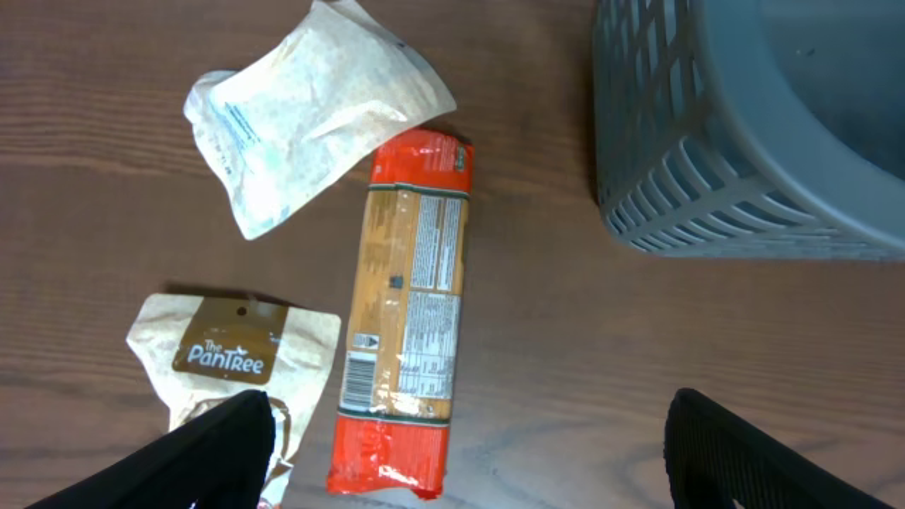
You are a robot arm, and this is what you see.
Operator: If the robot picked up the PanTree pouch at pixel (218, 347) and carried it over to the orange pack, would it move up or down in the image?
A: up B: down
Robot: B
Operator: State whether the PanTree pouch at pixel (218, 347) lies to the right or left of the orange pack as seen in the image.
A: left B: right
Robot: A
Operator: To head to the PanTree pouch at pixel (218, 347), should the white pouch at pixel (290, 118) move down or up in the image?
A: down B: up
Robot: A
